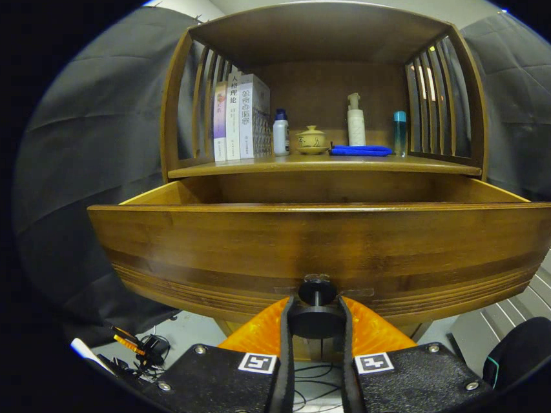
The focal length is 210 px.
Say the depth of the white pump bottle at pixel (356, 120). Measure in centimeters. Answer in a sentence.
The distance between the lens and the white pump bottle at pixel (356, 120) is 49.0 centimeters.
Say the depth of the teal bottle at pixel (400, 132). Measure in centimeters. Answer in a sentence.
The distance between the lens and the teal bottle at pixel (400, 132) is 46.9 centimeters.
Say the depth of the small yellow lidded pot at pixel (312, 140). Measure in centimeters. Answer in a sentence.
The distance between the lens and the small yellow lidded pot at pixel (312, 140) is 49.8 centimeters.
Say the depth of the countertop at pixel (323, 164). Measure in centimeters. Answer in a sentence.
The distance between the lens and the countertop at pixel (323, 164) is 29.3 centimeters.
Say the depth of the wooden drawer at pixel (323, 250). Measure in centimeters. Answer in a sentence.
The distance between the lens and the wooden drawer at pixel (323, 250) is 13.3 centimeters.
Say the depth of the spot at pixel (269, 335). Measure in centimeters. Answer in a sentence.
The distance between the lens and the spot at pixel (269, 335) is 9.0 centimeters.
